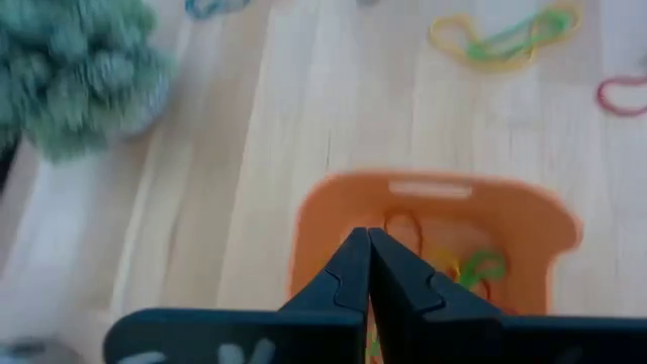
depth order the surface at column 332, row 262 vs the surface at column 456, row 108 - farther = surface at column 456, row 108
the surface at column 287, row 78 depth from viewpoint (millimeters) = 295
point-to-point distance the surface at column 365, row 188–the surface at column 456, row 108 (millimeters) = 123
